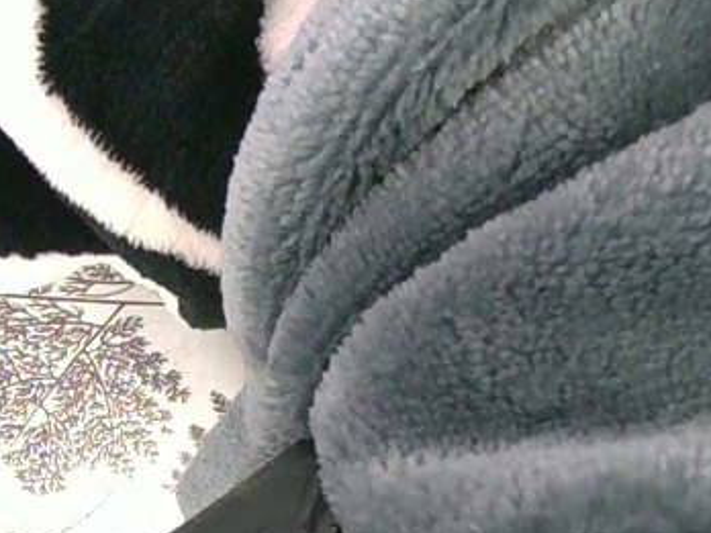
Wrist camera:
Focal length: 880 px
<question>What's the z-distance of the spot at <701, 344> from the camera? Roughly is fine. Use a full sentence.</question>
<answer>The photo places the spot at <701, 344> at a depth of 4 inches.</answer>
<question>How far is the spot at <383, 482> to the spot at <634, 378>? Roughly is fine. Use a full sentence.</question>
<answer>As the crow flies, the spot at <383, 482> to the spot at <634, 378> is 1 inch.</answer>
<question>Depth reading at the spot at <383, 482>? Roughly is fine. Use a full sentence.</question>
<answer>The distance from the camera to the spot at <383, 482> is 4 inches.</answer>
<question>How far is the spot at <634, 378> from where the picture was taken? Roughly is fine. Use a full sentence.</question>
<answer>The depth at the spot at <634, 378> is 4 inches.</answer>
